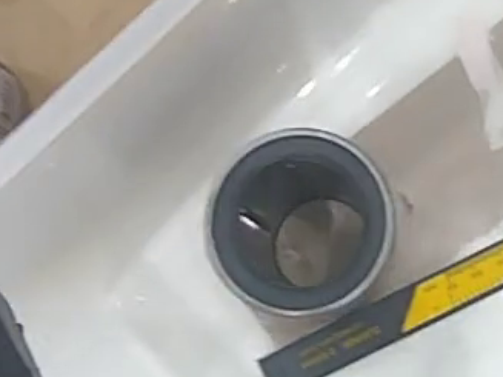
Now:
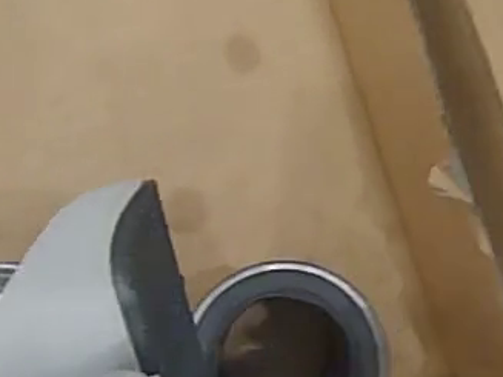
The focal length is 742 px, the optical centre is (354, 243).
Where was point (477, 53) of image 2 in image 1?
out of view
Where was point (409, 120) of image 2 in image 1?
out of view
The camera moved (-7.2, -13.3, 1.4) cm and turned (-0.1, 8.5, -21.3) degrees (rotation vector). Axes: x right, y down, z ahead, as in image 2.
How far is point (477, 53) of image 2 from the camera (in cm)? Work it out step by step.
In image 1: out of view, so can't triangulate
Estimated depth ≈ 19.9 cm
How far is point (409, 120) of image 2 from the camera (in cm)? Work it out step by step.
In image 1: out of view, so can't triangulate
Estimated depth ≈ 21.8 cm
